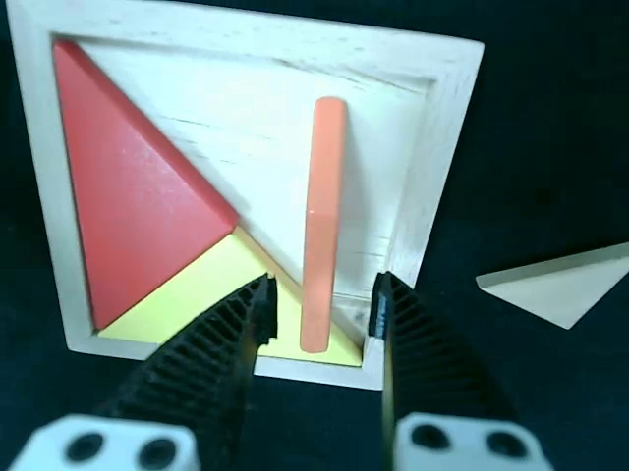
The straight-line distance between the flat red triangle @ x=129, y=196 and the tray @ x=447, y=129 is 9.8 cm.
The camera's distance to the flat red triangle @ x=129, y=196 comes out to 13.9 cm.
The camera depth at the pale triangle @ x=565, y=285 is 15.0 cm.
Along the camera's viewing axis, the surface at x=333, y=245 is 13.2 cm out.
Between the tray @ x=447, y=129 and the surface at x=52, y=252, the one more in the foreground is the tray @ x=447, y=129.
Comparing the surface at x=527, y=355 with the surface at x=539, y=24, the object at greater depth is the surface at x=527, y=355.
